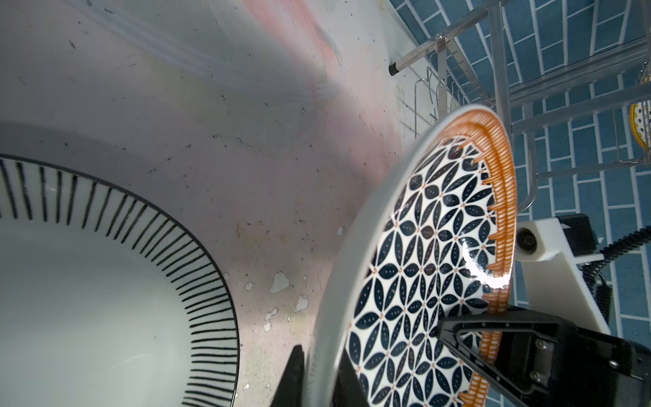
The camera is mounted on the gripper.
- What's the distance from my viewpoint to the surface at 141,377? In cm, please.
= 14.3
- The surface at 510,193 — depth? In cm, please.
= 17.7
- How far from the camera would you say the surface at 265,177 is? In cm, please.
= 21.2
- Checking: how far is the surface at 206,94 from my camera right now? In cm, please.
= 18.1
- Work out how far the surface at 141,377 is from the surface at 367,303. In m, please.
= 0.148
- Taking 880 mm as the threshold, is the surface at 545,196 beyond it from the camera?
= No
